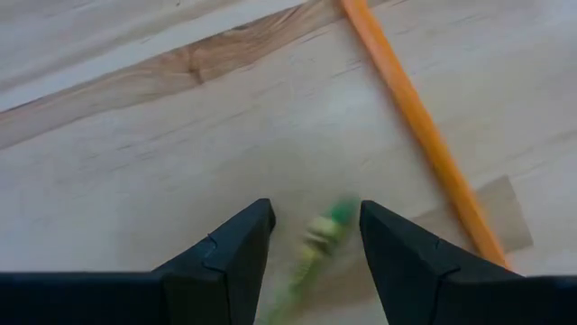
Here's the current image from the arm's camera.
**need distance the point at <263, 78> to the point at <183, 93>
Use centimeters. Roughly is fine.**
Around 3 centimeters, point to point.

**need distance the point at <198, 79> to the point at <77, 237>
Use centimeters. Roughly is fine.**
Around 6 centimeters, point to point.

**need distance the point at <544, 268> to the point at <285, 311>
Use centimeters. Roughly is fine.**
Around 9 centimeters, point to point.

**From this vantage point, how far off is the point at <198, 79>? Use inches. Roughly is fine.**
About 4 inches from the camera.

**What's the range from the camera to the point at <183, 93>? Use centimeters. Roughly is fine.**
Roughly 9 centimeters.

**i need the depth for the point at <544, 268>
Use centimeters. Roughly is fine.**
Estimated at 10 centimeters.

